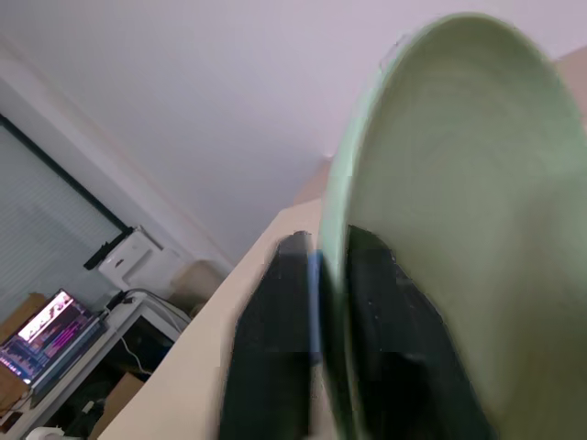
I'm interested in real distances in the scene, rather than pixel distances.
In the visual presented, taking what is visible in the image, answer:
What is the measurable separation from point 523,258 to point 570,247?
2.7cm

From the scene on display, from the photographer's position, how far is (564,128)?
16.4 cm

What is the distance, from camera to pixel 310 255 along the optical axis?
0.243ft

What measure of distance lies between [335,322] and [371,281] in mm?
12

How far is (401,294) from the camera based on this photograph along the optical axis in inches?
2.58

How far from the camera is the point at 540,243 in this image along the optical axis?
0.16 m

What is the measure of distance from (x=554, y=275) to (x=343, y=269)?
0.449ft

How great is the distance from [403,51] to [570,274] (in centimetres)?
13.5

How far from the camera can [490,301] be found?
0.14 m

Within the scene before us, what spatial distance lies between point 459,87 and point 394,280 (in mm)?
103

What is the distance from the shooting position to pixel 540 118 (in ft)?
0.53

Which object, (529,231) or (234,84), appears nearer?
(529,231)

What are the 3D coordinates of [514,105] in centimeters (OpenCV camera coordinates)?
(9.8, -5.0, 15.7)

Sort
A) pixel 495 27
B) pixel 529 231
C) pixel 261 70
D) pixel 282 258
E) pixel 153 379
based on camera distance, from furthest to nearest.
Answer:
1. pixel 261 70
2. pixel 153 379
3. pixel 529 231
4. pixel 495 27
5. pixel 282 258

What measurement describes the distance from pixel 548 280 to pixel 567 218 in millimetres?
32

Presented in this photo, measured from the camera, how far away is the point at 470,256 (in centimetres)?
14.0

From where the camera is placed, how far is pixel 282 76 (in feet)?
2.70

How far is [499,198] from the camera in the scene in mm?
156

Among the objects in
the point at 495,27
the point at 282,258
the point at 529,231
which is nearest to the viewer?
the point at 282,258

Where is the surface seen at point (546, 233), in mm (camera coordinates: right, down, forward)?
(118, 6, 165)

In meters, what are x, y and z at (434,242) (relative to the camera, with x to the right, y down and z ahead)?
(0.051, 0.008, 0.129)

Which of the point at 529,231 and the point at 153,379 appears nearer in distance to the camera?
the point at 529,231
